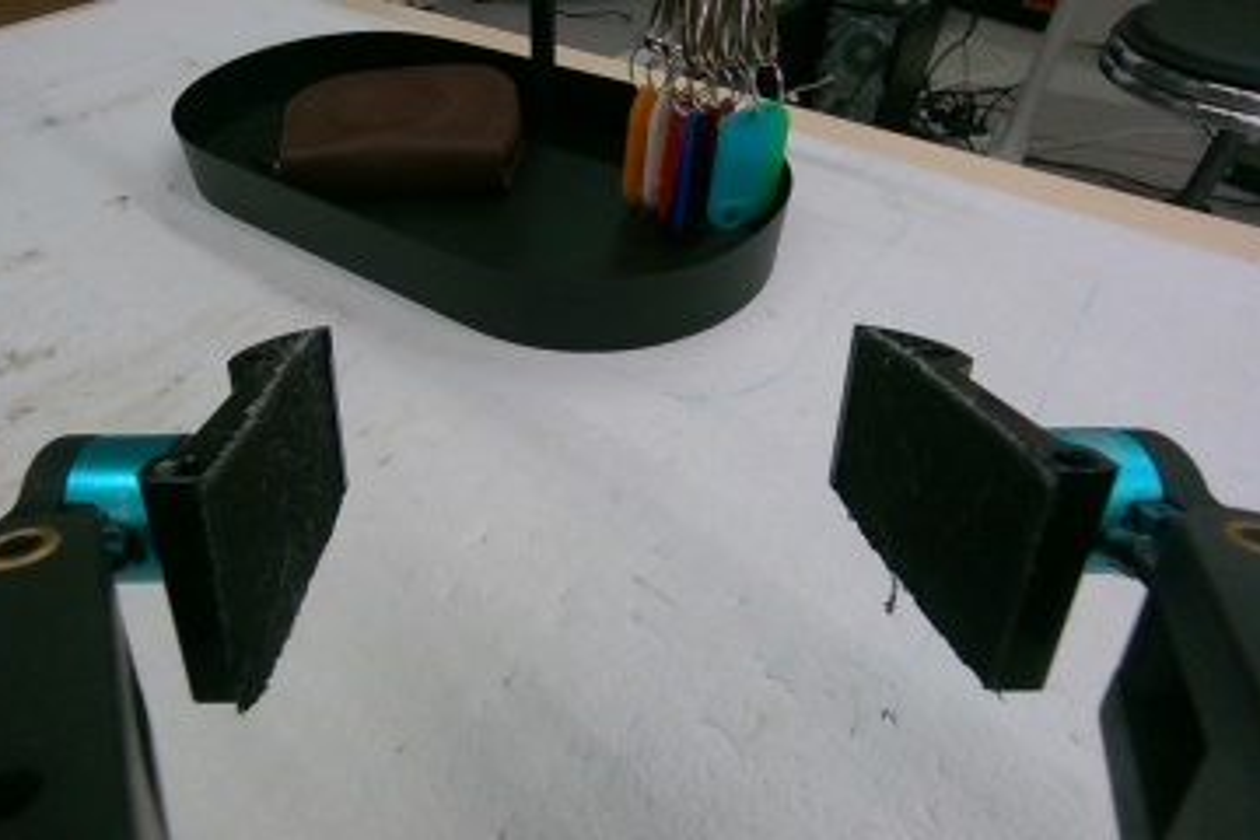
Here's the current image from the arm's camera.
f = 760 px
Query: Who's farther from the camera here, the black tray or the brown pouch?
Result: brown pouch
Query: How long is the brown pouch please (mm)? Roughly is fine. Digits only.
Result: 105
